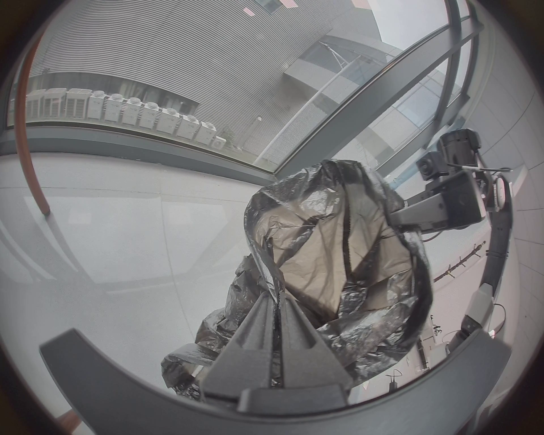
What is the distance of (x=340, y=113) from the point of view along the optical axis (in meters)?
0.64

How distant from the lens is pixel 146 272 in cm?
24.6

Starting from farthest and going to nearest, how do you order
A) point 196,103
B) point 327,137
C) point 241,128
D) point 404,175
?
point 404,175 → point 327,137 → point 241,128 → point 196,103

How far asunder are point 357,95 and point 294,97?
0.38 meters

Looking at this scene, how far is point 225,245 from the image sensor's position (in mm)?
439

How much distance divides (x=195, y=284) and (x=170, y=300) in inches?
2.89

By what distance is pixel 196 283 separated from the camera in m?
0.32

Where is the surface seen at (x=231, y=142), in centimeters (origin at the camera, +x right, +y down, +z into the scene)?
(-17.0, -32.1, 57.5)

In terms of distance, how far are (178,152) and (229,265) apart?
1.373ft

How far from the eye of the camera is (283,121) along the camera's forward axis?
24.00 inches

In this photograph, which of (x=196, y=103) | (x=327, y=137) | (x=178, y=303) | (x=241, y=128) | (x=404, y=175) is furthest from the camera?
(x=404, y=175)

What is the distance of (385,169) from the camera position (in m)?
1.58

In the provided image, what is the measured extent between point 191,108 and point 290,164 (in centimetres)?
59.2

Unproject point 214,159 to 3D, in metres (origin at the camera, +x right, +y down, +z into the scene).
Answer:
(-0.233, -0.236, 0.555)

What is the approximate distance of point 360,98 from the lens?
55.7cm

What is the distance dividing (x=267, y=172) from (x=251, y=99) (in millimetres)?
424

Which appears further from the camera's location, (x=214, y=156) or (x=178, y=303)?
(x=214, y=156)

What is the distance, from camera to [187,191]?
44.4 cm

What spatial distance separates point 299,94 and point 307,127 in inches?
7.99

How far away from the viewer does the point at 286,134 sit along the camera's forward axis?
2.233 ft

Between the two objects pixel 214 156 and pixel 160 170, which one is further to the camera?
pixel 214 156

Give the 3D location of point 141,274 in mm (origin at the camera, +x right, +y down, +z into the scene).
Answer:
(-274, 120, 236)
